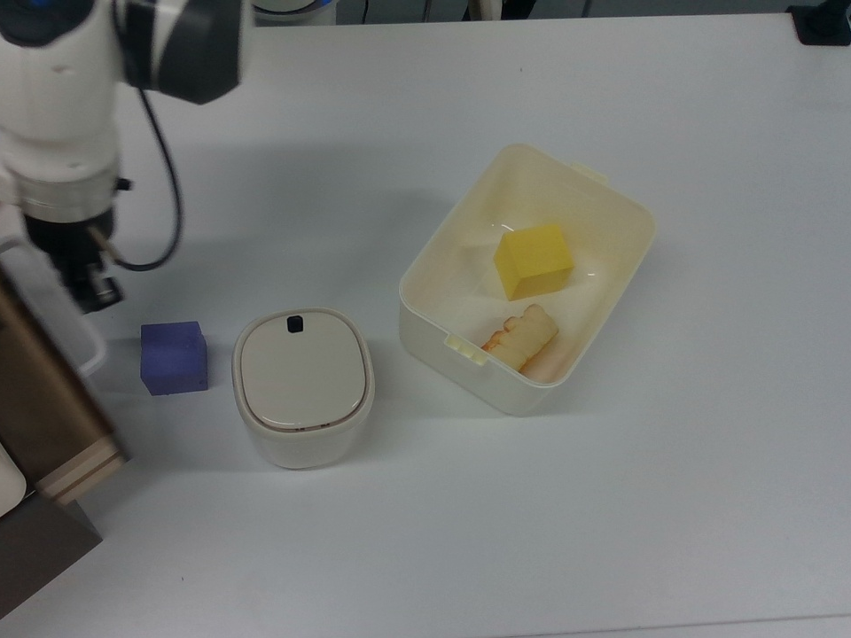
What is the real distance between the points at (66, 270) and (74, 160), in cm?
15.7
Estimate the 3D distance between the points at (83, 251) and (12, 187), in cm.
8.8
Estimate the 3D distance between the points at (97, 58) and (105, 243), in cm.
19.7
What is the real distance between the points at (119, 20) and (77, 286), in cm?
26.1
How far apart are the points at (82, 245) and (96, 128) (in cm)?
13.3
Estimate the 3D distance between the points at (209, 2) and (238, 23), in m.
0.025
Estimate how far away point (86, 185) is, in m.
0.582
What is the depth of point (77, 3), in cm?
49.3
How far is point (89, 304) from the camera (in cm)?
70.5
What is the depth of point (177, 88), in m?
0.593
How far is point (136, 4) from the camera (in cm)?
55.5
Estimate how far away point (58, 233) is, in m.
0.629
